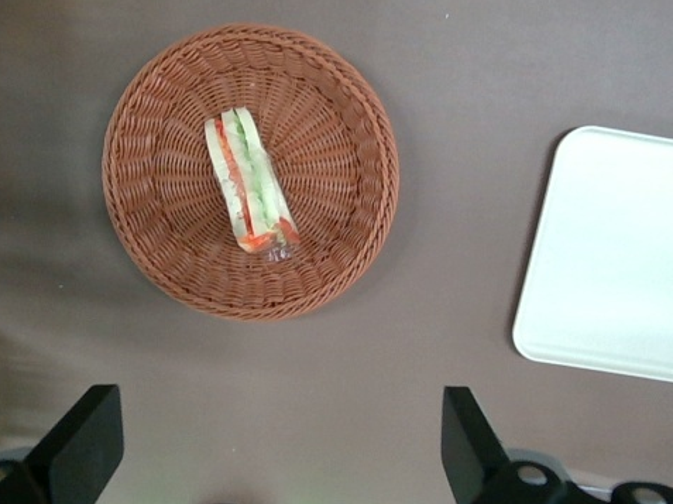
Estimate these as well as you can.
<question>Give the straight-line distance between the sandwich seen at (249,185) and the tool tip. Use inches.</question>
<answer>About 14.2 inches</answer>
